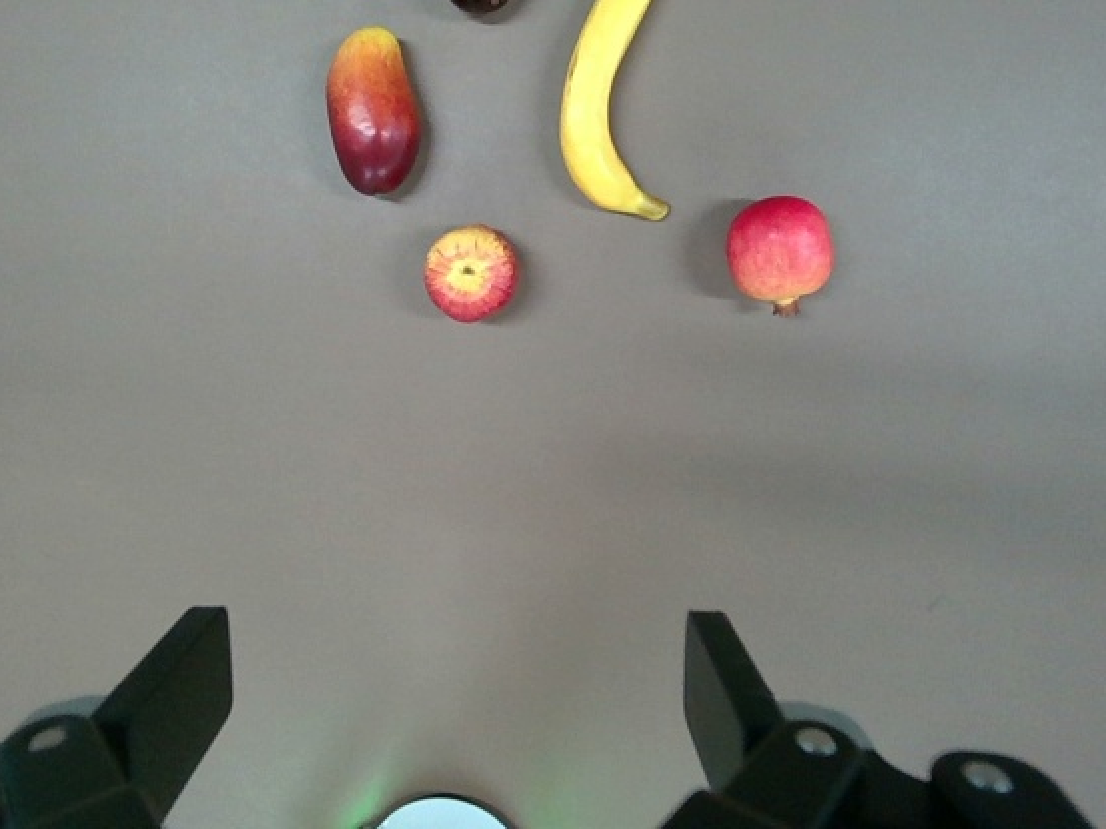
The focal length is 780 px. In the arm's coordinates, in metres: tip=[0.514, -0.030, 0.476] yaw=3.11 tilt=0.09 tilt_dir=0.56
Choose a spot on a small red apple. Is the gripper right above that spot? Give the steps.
Small red apple: pixel (470, 268)
Where the gripper would land: (538, 351)
Gap right in the picture: about -0.046 m
Gap up in the picture: about 0.071 m
Picture right, in the arm's axes = (cos(yaw), sin(yaw)) = (cos(3.11), sin(3.11)) = (-1.000, 0.032)
Picture up, in the arm's axes = (-sin(yaw), cos(yaw)) = (-0.032, -1.000)
Move = gap right * picture right + gap up * picture up = -0.046 * (-1.000, 0.032) + 0.071 * (-0.032, -1.000) = (0.044, -0.072) m
Goal = tip + move = (0.514, -0.030) + (0.044, -0.072) = (0.558, -0.102) m
Distance to move = sqrt(0.044^2 + (-0.072)^2) = 0.084 m
Lined up (within 0.02 m)? 0.084 >= 0.02, so no
